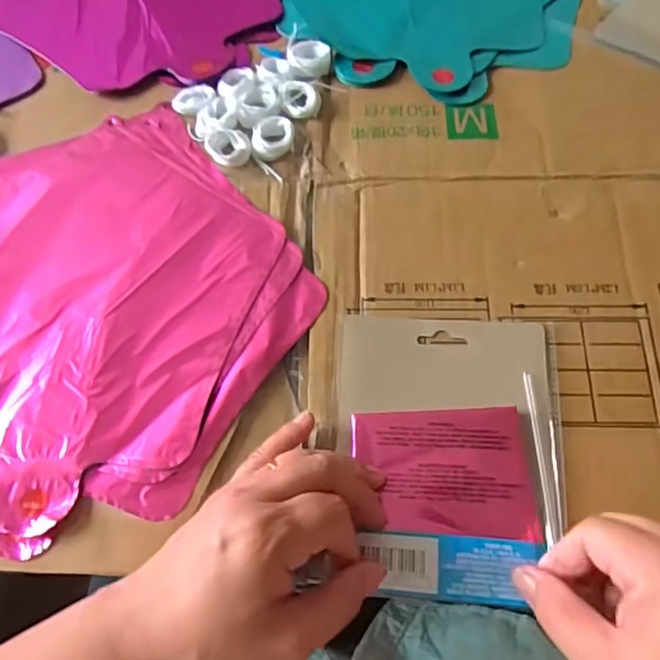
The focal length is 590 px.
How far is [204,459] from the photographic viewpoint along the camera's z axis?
31.3 centimetres

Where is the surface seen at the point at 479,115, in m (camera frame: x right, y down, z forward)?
(0.102, -0.146, 0.413)

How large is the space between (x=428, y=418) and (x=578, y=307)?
11.4 cm

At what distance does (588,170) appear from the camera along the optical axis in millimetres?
389

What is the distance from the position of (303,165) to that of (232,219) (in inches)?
2.52

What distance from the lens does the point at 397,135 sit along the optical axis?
1.332 feet

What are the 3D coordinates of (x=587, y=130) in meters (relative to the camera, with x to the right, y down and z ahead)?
(0.171, -0.132, 0.404)

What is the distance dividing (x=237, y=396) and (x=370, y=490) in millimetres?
91

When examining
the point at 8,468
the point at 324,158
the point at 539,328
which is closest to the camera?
the point at 8,468

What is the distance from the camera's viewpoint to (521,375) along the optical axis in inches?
12.91

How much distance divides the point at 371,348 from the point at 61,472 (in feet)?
0.600

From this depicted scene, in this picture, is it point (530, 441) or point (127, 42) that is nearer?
point (530, 441)

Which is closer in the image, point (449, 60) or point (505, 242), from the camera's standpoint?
point (505, 242)

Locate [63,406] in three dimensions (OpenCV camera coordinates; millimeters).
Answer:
(-149, 43, 322)

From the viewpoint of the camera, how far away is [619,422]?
0.323 meters

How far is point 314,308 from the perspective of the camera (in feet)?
1.156

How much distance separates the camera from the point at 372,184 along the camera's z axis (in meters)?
0.388

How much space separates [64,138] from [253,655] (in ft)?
1.184

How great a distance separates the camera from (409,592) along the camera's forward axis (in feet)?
0.929

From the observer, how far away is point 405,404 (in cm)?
32.4

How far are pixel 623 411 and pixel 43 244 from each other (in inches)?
14.24

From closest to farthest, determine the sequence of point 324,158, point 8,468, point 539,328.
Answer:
point 8,468, point 539,328, point 324,158

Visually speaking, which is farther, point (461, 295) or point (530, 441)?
point (461, 295)
